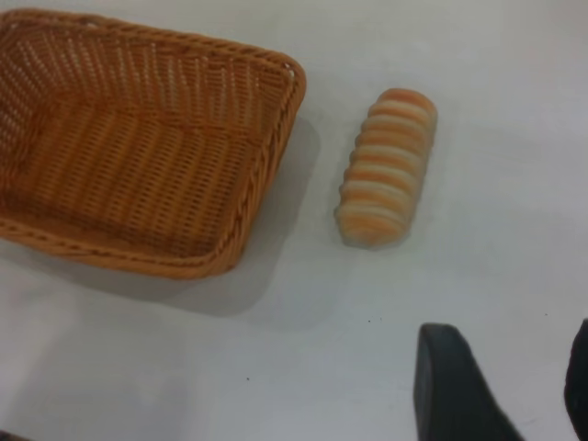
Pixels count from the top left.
From the viewpoint of this shot, is the basket seen at (276, 138) under 0.3 m away? True or false? False.
distance from camera to pixel (500, 255)? Answer in m. Number only. 0.450
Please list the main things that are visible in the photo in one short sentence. A brown wicker basket, a ridged loaf of bread and black gripper fingers are visible on a white surface.
Please tell me the depth of pixel (231, 354) as seen from the camera. Answer in m. Number only. 0.444
Let me know the depth of the bread seen at (386, 165). Answer in m. Number only. 0.451
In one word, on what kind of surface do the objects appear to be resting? Tabletop
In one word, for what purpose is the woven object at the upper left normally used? Storage
